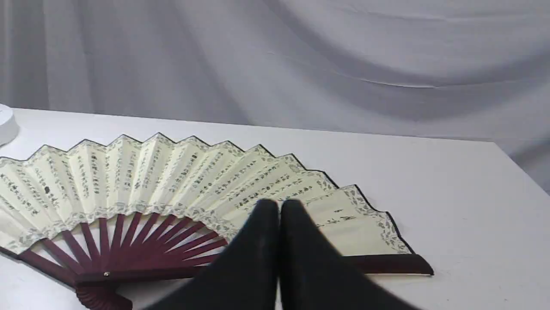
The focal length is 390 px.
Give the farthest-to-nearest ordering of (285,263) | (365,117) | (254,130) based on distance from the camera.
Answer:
(365,117) > (254,130) > (285,263)

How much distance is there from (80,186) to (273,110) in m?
1.104

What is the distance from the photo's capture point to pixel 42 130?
63.7cm

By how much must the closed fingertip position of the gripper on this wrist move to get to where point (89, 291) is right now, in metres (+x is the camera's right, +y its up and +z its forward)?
(-0.157, -0.101, 0.206)

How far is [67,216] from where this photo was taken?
1.445 ft

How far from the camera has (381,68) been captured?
4.945ft

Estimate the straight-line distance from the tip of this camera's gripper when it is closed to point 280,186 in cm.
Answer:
39.7

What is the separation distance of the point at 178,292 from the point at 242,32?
141.6cm

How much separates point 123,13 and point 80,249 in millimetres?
1144

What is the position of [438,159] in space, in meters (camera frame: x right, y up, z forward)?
(0.256, -0.041, 0.632)

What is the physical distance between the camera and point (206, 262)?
0.368 m

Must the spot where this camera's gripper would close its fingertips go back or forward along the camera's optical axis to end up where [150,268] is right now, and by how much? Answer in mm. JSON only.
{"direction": "forward", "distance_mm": 238}

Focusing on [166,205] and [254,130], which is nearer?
[166,205]

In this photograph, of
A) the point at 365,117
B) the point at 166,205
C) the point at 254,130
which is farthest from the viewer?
the point at 365,117

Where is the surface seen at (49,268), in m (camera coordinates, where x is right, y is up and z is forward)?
(-0.218, -0.127, 0.374)

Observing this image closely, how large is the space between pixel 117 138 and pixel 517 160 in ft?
5.552

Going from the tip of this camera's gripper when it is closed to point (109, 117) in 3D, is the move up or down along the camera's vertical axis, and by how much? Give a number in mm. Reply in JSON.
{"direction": "up", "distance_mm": 58}

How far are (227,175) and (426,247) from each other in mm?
260

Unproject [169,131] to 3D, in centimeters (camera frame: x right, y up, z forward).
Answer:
(-18.5, 0.5, 66.2)

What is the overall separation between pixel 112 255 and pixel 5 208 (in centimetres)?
17.2

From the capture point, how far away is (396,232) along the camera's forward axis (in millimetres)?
452

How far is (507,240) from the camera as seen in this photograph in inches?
18.02

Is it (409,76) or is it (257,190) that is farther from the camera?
(409,76)

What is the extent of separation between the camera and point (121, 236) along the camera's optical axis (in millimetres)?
409

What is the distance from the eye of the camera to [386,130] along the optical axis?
5.329ft

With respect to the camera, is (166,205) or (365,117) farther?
(365,117)

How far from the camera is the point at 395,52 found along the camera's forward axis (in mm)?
1482
